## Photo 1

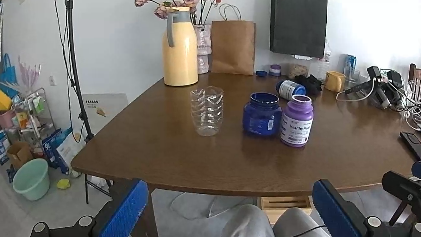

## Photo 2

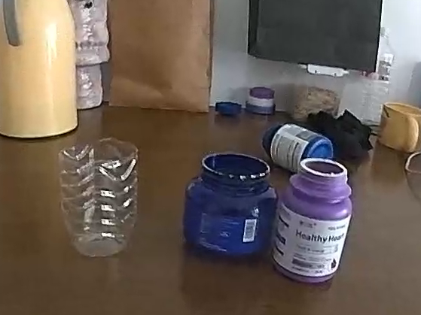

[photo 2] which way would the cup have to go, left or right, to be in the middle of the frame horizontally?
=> left
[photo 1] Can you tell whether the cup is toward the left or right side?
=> right
